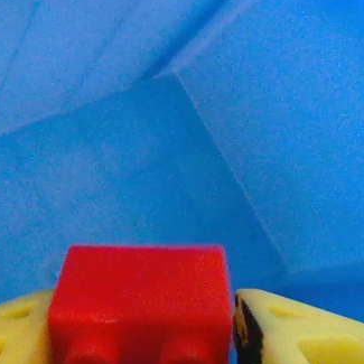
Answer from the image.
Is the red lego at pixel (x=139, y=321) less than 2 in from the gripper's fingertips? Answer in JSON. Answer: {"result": true}
